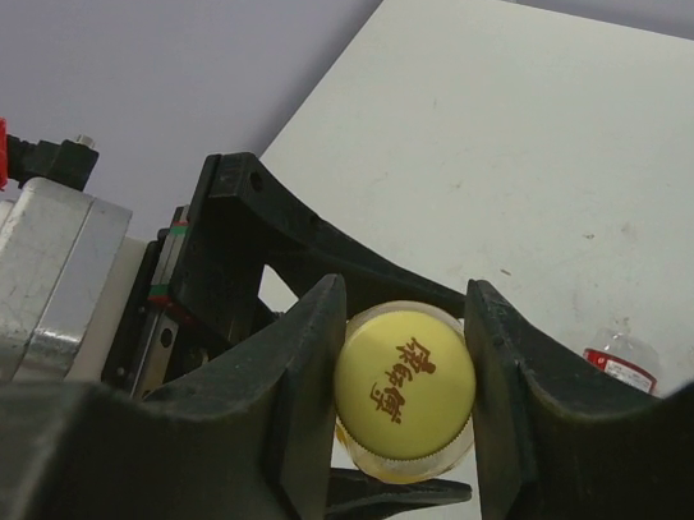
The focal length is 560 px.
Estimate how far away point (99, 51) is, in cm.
56.7
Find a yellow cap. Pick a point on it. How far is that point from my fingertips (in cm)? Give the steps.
Where the fingertips would meet: at (403, 285), depth ≈ 14.9 cm
Yellow cap: at (405, 374), depth ≈ 10.5 cm
Forward = object depth - fingertip depth = 10.5 - 14.9 = -4.4 cm
Right of the fingertips ≈ 0.1 cm
Down from the fingertips ≈ 1.2 cm
Total distance = sqrt(forward^2 + right^2 + down^2) = sqrt((-4.4)^2 + 0.1^2 + 1.2^2) = 4.6 cm
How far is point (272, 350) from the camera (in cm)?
9.2
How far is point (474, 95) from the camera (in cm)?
70.6
